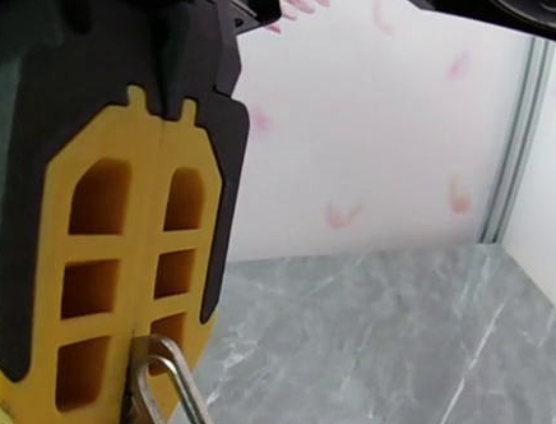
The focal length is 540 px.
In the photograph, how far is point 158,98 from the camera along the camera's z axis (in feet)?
0.24

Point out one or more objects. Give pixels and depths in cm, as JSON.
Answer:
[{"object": "table", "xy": [380, 387], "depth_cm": 52.4}]

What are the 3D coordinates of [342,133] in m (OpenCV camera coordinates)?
(0.086, -0.104, 0.709)

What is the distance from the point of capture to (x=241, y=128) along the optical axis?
94 millimetres

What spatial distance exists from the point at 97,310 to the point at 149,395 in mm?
16

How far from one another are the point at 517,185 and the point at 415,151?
19.6 centimetres

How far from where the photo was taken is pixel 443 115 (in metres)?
0.74

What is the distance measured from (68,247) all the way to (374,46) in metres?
0.66

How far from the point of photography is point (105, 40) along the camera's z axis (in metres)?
0.06

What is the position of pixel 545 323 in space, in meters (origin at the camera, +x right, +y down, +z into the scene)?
(0.361, 0.139, 0.644)

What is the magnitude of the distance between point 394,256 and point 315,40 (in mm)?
313

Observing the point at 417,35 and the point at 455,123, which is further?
the point at 455,123

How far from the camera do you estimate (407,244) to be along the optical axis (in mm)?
824

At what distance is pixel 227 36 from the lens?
87 millimetres

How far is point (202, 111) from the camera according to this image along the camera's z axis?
82mm

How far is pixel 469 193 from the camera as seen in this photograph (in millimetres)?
813

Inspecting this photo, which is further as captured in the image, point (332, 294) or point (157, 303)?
point (332, 294)

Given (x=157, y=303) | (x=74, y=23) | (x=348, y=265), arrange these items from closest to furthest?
(x=74, y=23)
(x=157, y=303)
(x=348, y=265)
